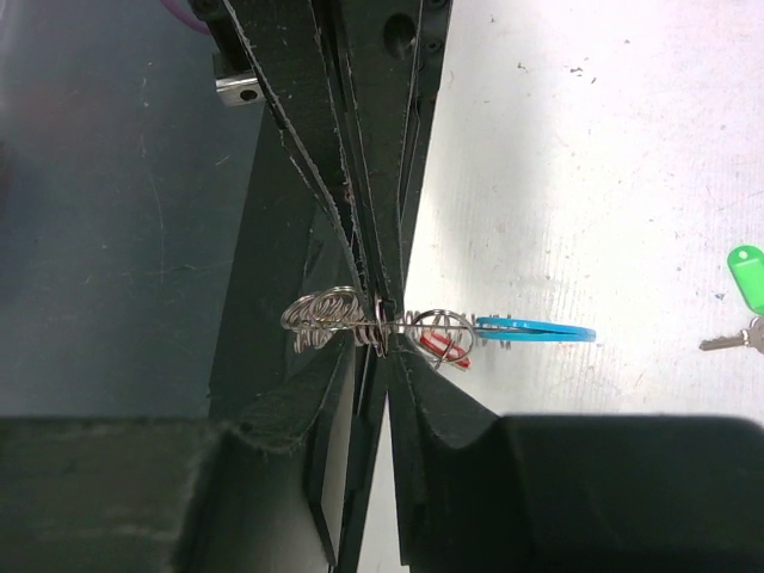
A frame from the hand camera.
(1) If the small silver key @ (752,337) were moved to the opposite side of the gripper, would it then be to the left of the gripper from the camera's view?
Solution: yes
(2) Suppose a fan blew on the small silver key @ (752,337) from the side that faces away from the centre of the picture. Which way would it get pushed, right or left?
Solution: left
